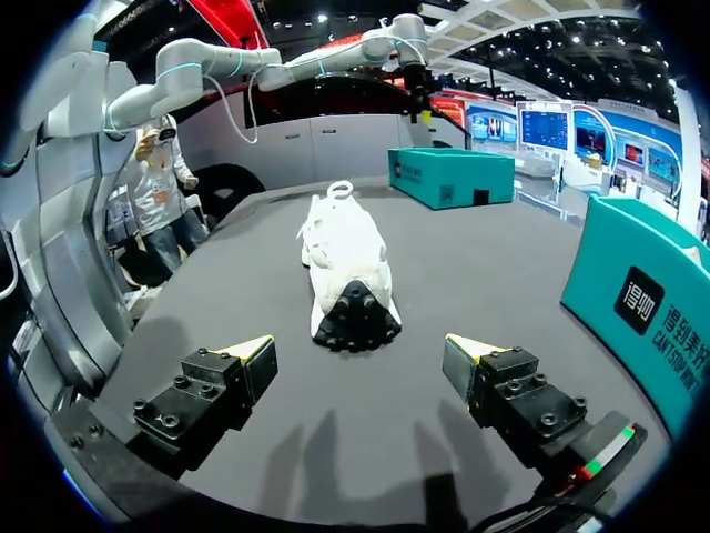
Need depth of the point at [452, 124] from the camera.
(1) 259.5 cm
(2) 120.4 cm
(1)
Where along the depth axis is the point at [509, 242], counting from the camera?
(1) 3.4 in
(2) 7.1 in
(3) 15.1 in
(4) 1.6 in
(3)
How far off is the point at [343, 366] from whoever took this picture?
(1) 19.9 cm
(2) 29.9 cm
(1)
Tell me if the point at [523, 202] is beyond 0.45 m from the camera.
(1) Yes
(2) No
(1)
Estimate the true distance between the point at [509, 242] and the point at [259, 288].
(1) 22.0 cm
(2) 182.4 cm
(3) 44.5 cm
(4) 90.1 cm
(3)
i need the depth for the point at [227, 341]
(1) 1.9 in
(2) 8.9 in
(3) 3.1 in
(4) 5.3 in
(2)
